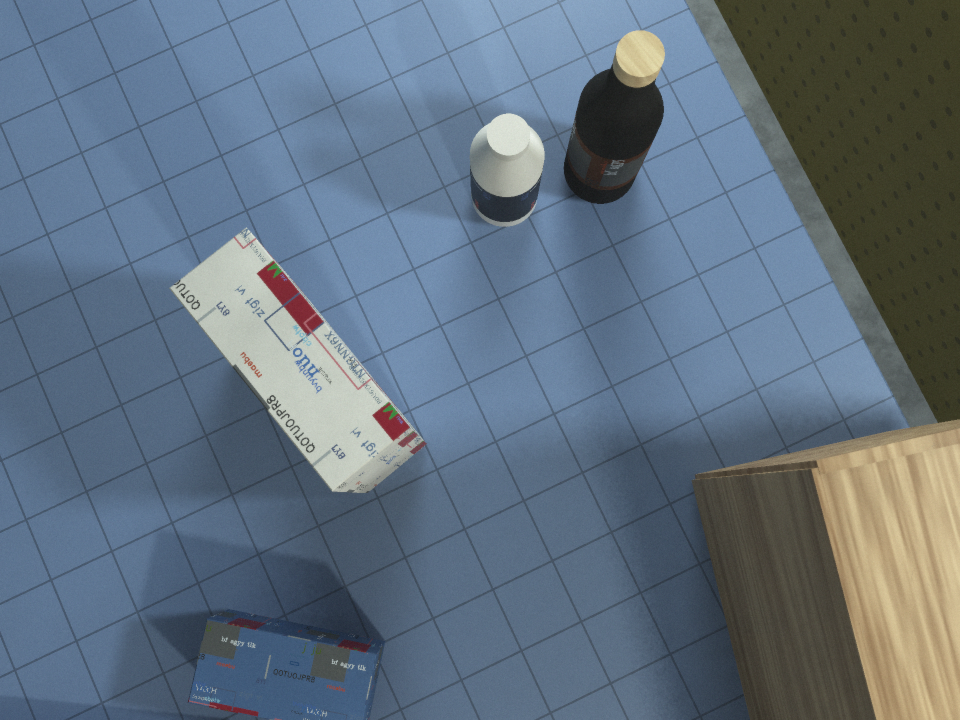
1. closer to camera: the surface at 614,188 or the box located at 297,366?
A) the surface at 614,188
B) the box located at 297,366
B)
2. I need to know which of the surface at 697,590 and the bottle located at 616,121 is farther from the camera.
A) the surface at 697,590
B) the bottle located at 616,121
A)
3. Camera-to-surface at 848,100 range?
A) 1384 mm
B) 754 mm
C) 411 mm
A)
4. Is the surface at 943,40 nearer to the camera than the surface at 650,134, or the other way round?
A) the surface at 943,40
B) the surface at 650,134
B)
5. In this image, is the surface at 749,284 over 480 mm away from the camera?
A) No
B) Yes
B)
6. What distance is the surface at 185,642 from the camera at?
A) 2911 mm
B) 838 mm
C) 1562 mm
B)
